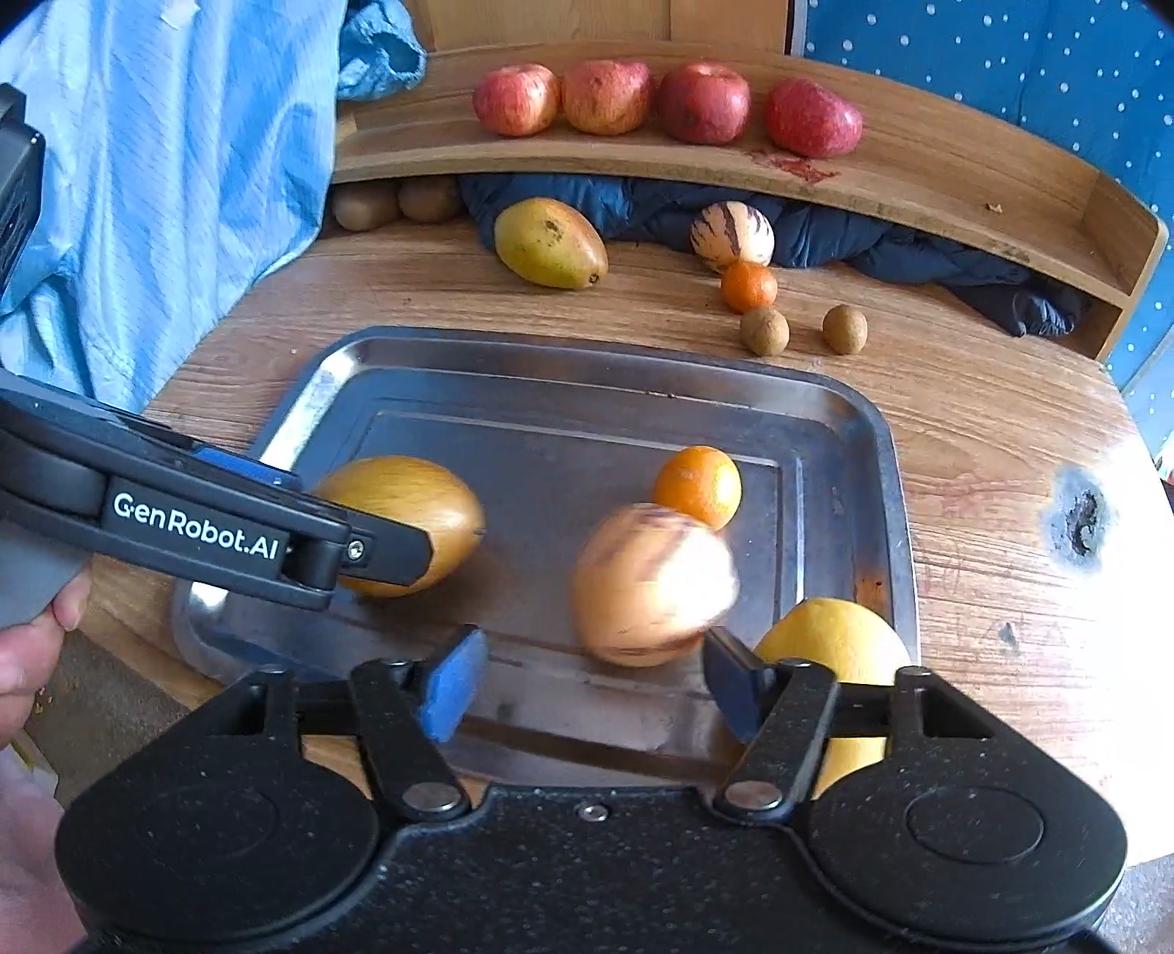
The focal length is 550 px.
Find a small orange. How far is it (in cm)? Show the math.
Position in the image: (698, 485)
Opposite edges: (664, 466), (740, 500)
Apparent size = sqrt((740 - 664)^2 + (500 - 466)^2) = 83 px
Physical size ≈ 3.1 cm
Depth = focal length * physical size / apparent size = 550 * 3.1 / 83 = 20.5 cm
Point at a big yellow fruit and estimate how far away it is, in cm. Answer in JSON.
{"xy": [413, 492], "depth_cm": 17.8}
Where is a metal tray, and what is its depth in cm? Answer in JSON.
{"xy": [556, 432], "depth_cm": 24.9}
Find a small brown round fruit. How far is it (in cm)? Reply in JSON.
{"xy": [845, 326], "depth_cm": 26.5}
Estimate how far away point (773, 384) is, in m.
0.248
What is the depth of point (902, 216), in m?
0.272
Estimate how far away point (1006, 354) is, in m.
0.282
